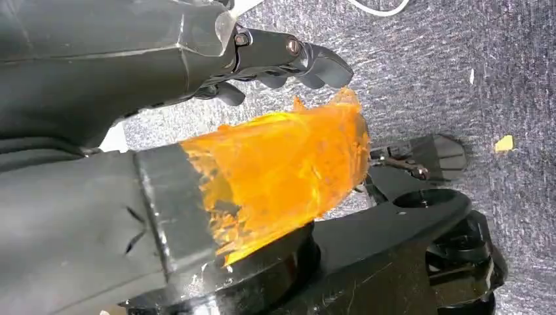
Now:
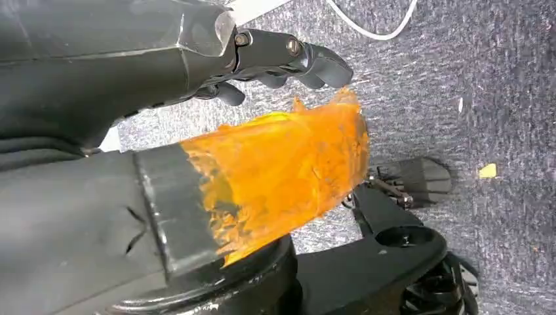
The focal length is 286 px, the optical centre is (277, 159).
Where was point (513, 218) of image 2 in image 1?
[533, 191]
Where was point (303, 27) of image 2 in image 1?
[305, 11]
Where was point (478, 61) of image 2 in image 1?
[489, 29]
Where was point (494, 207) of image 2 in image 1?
[512, 180]
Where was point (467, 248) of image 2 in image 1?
hidden
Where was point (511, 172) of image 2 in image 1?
[528, 143]
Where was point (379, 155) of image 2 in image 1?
[389, 135]
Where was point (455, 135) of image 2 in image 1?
[467, 109]
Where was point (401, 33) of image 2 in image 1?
[406, 7]
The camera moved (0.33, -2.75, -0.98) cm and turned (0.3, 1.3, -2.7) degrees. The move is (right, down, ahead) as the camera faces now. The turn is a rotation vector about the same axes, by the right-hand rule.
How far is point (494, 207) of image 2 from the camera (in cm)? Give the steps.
Match in image 1: (512, 180)
Lens distortion: small
Without the rotation = (512, 180) rotated by (-0.3, -1.3, 2.7) degrees = (500, 192)
Disparity in y = 192 - 207 = -15 px
Pixels from centre = 192 - 159 = 33 px
Depth = (focal length · move down - pixels from centre · move ahead) / disparity = (286 · (-2.75) - 33 · (-0.98)) / (-15) = (-786.5 - (-32.34)) / (-15) = -754.16 / (-15) = 50.3 cm
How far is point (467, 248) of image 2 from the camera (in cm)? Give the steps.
Match in image 1: hidden, so can't triangulate
Depth ≈ 54.8 cm
